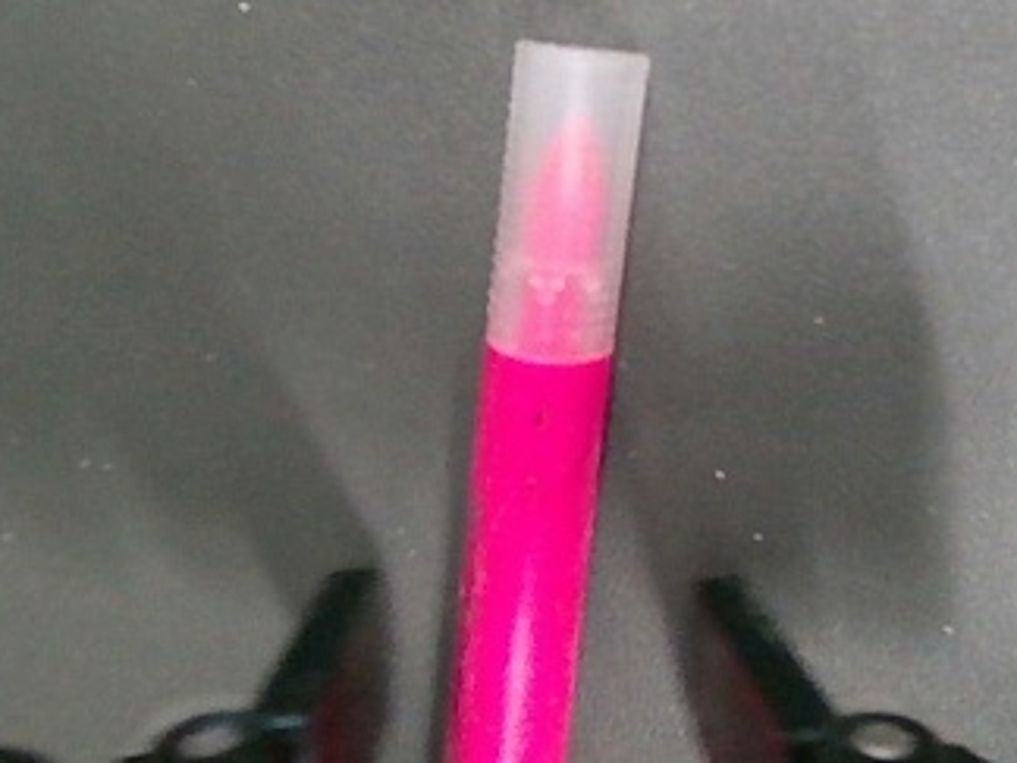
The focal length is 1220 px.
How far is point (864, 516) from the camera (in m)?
0.15
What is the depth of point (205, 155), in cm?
15.2
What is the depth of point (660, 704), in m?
0.15
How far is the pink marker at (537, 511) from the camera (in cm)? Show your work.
Real size ~ 1.6 cm
Opposite edges: (467, 504), (595, 518)
Size in pixels = sqrt((595 - 467)**2 + (518 - 504)**2) = 129 px
Distance = focal length * real size / size in pixels = 1220 * 1.6 / 129 = 15.1 cm
